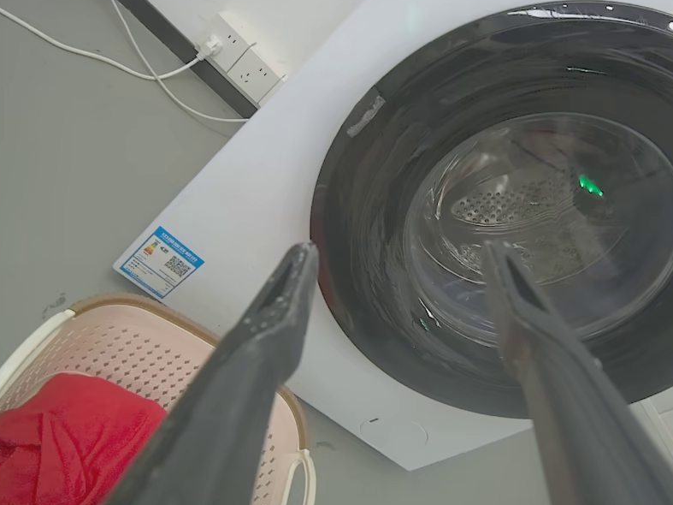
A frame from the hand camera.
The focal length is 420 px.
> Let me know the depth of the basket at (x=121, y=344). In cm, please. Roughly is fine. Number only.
53
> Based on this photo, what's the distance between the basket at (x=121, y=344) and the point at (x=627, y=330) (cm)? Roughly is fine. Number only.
60
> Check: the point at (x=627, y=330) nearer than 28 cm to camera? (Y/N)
N
